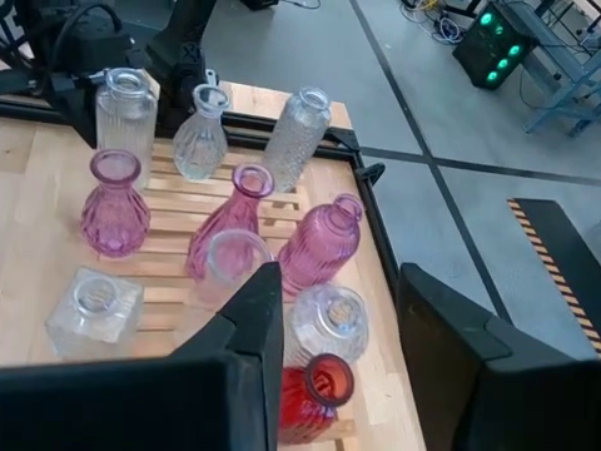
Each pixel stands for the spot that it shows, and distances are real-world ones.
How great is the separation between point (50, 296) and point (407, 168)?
7.157ft

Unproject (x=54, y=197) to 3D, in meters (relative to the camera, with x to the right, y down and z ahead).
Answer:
(-0.363, -0.042, 0.594)

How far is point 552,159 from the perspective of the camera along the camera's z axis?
10.210 ft

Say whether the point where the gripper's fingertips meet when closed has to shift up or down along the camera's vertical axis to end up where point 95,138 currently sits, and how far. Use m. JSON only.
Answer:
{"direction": "up", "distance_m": 0.118}

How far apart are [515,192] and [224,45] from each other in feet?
6.93

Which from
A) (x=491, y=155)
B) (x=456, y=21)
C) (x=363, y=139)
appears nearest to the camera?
(x=363, y=139)

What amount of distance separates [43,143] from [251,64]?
205.4 cm

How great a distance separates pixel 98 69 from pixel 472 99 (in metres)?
3.36

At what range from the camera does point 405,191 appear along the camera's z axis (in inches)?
90.04

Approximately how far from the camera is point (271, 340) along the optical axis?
0.09 m

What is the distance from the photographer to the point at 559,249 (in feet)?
8.13

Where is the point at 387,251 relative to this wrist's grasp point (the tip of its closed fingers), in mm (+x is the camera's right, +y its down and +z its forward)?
(149, 29, 635)

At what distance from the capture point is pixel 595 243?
104.32 inches

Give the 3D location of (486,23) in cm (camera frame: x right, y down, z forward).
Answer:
(153.5, -166.8, 330.6)

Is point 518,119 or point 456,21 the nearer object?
point 518,119

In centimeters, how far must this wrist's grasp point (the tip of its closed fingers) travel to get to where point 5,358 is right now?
50.7

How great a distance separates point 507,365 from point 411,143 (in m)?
2.68

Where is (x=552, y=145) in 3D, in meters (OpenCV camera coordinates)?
(2.044, -0.644, 3.249)

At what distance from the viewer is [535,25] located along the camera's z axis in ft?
10.27

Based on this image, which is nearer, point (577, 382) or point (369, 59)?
point (577, 382)

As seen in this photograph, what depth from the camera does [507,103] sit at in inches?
134.15

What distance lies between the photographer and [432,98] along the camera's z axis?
9.934ft

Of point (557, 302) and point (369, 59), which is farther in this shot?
point (369, 59)

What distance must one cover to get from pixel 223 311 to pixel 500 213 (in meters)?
2.70

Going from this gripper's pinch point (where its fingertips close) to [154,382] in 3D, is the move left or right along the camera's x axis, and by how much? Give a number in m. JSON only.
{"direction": "left", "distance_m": 0.025}

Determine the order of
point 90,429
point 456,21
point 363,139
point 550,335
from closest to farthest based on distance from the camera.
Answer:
point 90,429, point 550,335, point 363,139, point 456,21

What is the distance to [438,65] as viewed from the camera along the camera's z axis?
338.1 centimetres
